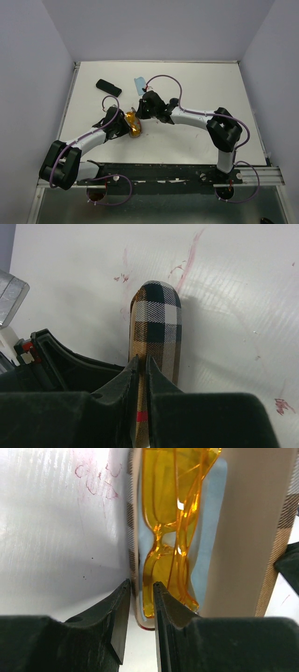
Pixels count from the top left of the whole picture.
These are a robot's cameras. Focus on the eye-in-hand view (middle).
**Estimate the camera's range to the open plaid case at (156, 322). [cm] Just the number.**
15.4

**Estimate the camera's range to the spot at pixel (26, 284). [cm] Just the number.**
14.7

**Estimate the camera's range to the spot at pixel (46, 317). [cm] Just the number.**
34.8

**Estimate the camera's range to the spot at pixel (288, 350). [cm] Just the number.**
16.6

